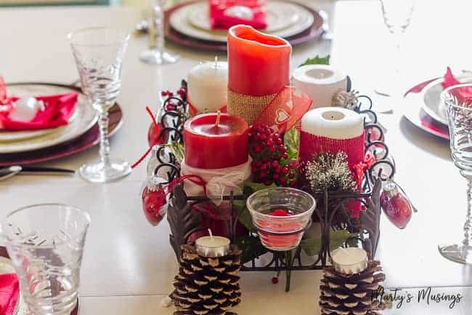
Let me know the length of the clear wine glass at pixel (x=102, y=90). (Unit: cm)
The length of the clear wine glass at pixel (x=102, y=90) is about 20.2 cm.
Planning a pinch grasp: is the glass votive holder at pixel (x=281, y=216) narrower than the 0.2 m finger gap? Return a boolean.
True
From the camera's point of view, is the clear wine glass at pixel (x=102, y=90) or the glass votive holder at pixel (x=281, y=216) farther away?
Between the glass votive holder at pixel (x=281, y=216) and the clear wine glass at pixel (x=102, y=90), the object deeper in the scene is the clear wine glass.
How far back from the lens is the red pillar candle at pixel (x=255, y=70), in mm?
In camera coordinates, the red pillar candle at pixel (x=255, y=70) has a depth of 1279 mm.
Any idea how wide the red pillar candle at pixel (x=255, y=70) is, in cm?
From the image, the width of the red pillar candle at pixel (x=255, y=70) is estimated at 7.1 cm.
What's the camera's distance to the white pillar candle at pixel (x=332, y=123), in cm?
The range from the camera to the white pillar candle at pixel (x=332, y=123) is 123.4 cm.
